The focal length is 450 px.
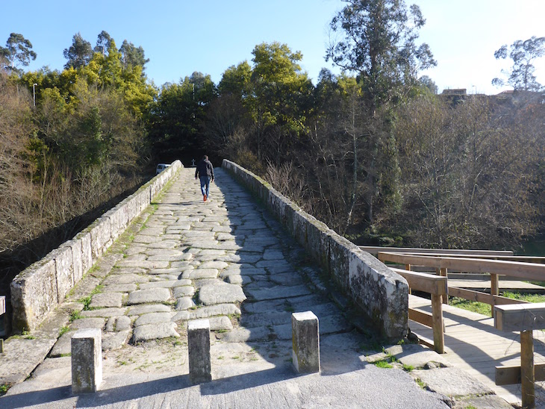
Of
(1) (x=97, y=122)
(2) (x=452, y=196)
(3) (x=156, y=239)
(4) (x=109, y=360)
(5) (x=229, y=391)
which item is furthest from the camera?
(1) (x=97, y=122)

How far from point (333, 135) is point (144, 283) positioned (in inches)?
1112

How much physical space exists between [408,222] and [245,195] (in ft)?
46.6

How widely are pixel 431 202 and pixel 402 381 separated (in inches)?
868

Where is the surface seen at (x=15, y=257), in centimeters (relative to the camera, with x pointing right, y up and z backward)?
(-1195, -248, -2109)

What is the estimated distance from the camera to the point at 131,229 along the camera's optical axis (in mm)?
9453

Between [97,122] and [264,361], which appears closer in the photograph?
[264,361]

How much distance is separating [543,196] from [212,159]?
1020 inches

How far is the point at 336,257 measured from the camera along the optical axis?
5715 millimetres

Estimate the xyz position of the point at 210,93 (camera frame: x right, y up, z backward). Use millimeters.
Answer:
(-6156, 10948, -44844)

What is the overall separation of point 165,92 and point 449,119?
30401 millimetres

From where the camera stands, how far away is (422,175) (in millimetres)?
24422

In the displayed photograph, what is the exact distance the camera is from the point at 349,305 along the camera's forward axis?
16.3 ft

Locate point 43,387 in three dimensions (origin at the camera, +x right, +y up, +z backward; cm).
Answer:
(-171, -137, -340)

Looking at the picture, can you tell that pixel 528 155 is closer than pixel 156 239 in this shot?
No

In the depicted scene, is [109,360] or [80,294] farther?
[80,294]

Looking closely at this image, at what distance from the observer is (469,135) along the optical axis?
23.2 meters

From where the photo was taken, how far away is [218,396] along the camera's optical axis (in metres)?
3.17

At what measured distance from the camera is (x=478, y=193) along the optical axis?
24125 mm

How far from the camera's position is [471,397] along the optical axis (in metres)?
3.13

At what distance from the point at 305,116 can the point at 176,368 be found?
3459cm

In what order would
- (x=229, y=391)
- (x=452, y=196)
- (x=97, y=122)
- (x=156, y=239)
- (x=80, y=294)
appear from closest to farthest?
(x=229, y=391), (x=80, y=294), (x=156, y=239), (x=452, y=196), (x=97, y=122)

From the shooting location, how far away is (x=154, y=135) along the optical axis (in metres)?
43.4
